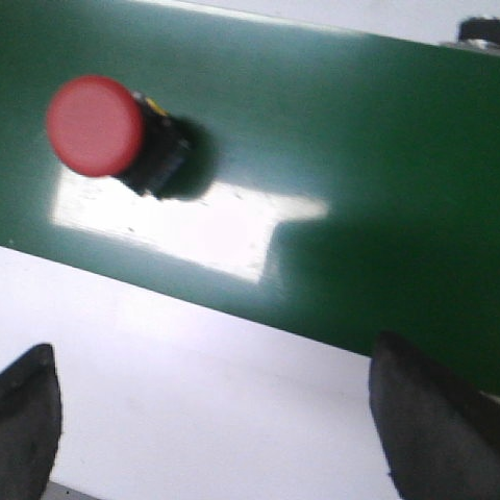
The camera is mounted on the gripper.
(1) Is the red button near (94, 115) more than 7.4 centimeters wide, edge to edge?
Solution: no
